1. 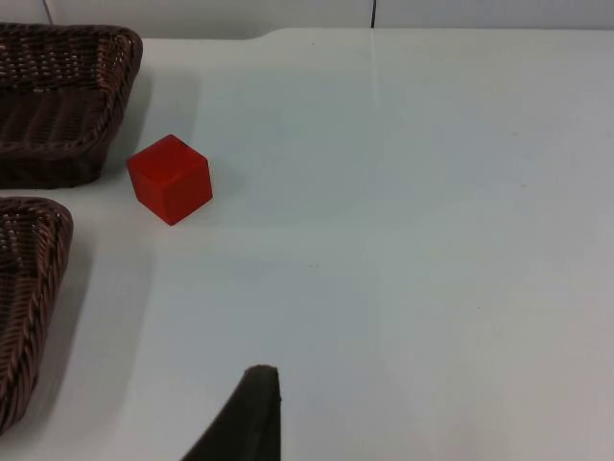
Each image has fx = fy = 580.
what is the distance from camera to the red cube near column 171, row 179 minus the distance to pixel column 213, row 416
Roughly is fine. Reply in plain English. Subtracting the depth of pixel column 213, row 416 from that of the red cube near column 171, row 179 gives 8 cm.
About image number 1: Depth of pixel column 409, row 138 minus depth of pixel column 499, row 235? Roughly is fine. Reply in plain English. The distance from the camera to pixel column 409, row 138 exceeds that to pixel column 499, row 235 by 8 cm.
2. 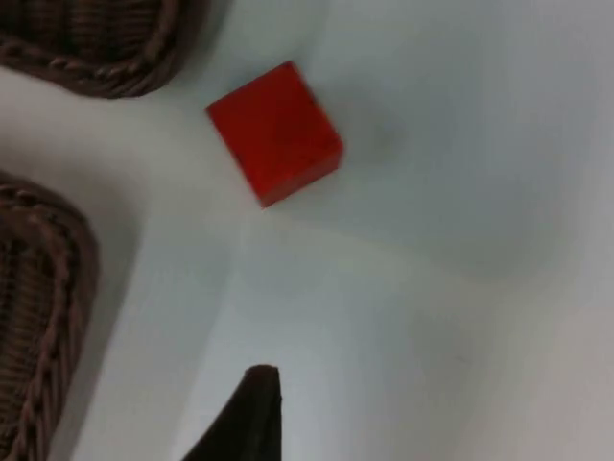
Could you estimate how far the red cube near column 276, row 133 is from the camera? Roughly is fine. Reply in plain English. In this image, the depth of the red cube near column 276, row 133 is roughly 28 cm.
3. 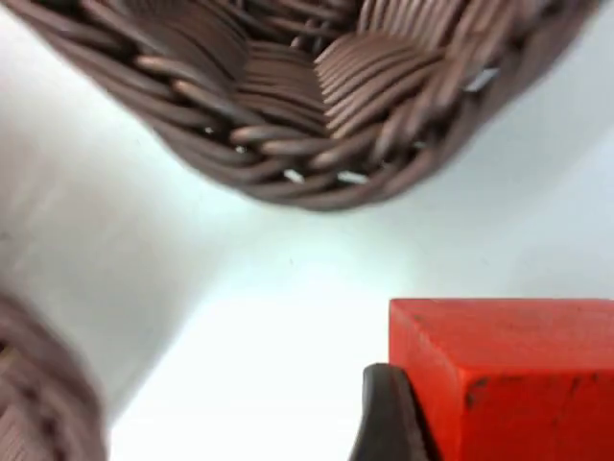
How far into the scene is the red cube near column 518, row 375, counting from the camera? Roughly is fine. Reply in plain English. The red cube near column 518, row 375 has a depth from the camera of 8 cm.
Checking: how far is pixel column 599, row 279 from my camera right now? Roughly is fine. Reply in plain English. The distance between the lens and pixel column 599, row 279 is 19 cm.
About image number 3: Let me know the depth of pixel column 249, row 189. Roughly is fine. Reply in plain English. Looking through the camera, pixel column 249, row 189 is about 11 cm away.
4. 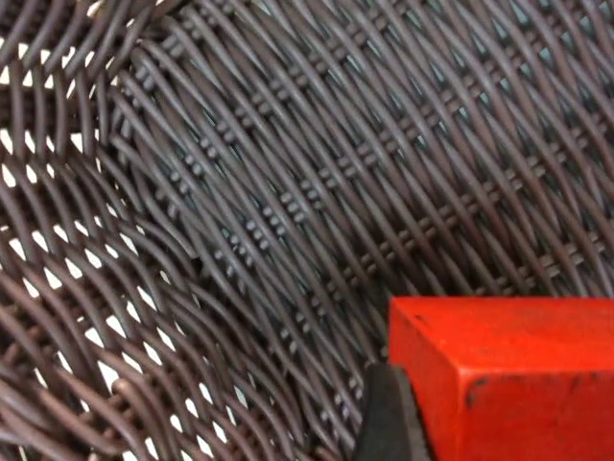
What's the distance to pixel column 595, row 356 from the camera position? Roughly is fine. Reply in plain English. Pixel column 595, row 356 sits 8 cm from the camera.
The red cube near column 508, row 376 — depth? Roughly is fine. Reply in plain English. The red cube near column 508, row 376 lies at roughly 8 cm from the camera.
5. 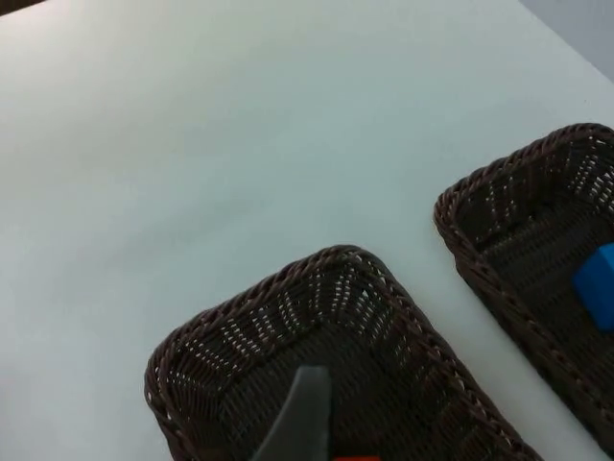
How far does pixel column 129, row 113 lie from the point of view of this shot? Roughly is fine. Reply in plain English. The range from the camera to pixel column 129, row 113 is 59 cm.
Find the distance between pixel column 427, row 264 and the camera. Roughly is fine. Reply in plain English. Relative to the camera, pixel column 427, row 264 sits at a depth of 51 cm.
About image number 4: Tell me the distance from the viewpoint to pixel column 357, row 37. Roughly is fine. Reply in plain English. Pixel column 357, row 37 is at a depth of 14 cm.
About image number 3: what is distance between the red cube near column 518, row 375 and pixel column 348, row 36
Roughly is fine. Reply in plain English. The direct distance between the red cube near column 518, row 375 and pixel column 348, row 36 works out to 11 cm.
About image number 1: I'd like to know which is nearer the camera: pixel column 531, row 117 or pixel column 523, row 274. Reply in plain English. Between pixel column 531, row 117 and pixel column 523, row 274, the one that comes first in depth is pixel column 523, row 274.
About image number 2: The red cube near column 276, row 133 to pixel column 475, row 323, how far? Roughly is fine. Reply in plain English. A string stretched from the red cube near column 276, row 133 to pixel column 475, row 323 would measure 15 cm.
